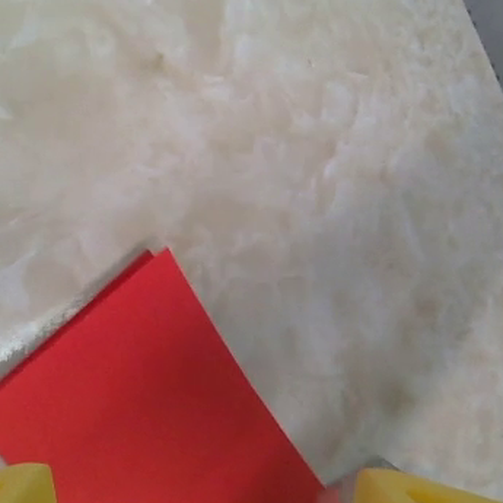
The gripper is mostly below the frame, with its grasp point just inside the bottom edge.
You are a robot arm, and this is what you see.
Question: If we only count the gripper's forward direction, how far is the red paper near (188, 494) from the fingertips?
a: 5.6 in b: 3.6 in c: 8.8 in d: 2.3 in
Answer: b: 3.6 in

Question: Teleop check: in the wrist view, should I jog up or down to line up with the red paper, and how far?
a: up by 3.7 in b: down by 3.7 in
Answer: b: down by 3.7 in

